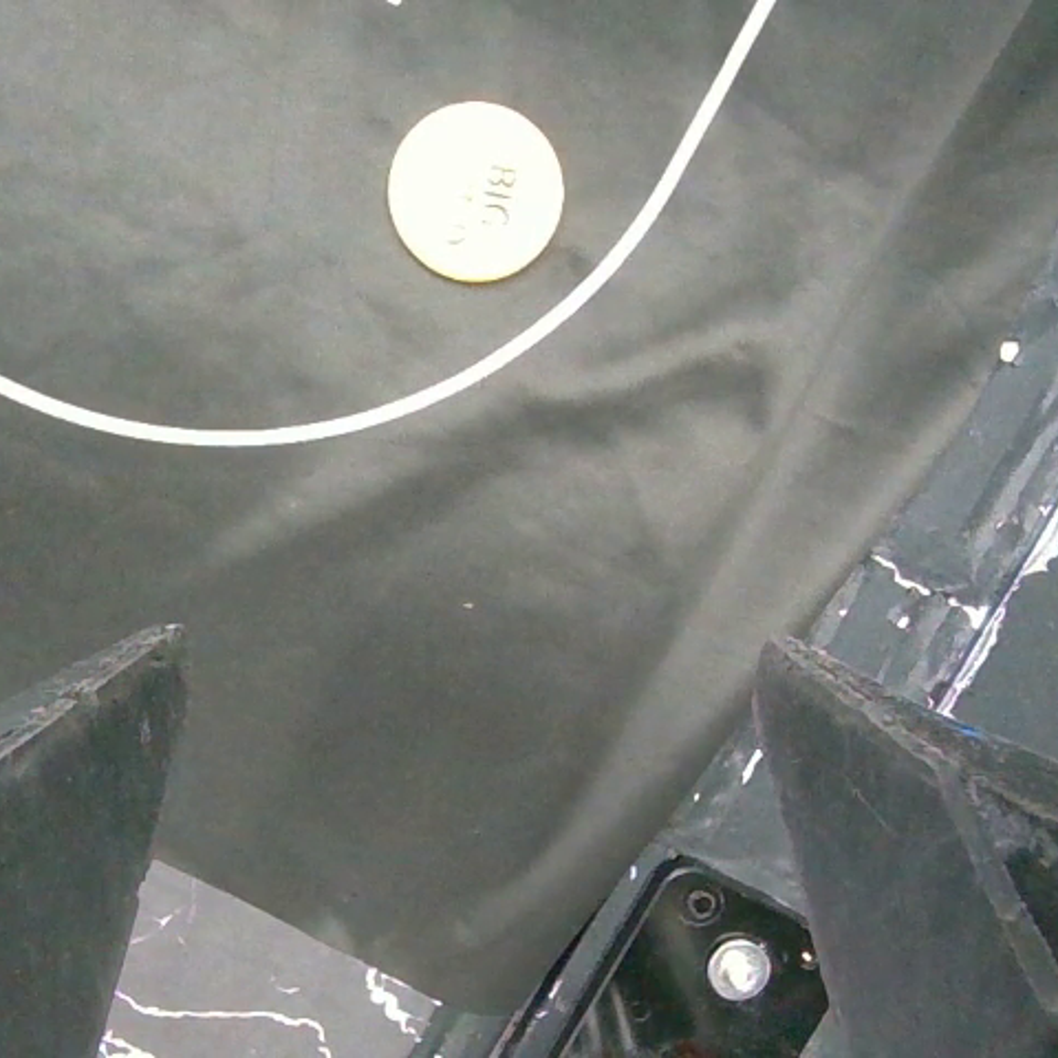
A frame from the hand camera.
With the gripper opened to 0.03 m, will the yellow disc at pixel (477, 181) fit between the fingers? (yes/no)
no
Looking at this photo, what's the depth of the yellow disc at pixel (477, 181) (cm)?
~27.7 cm
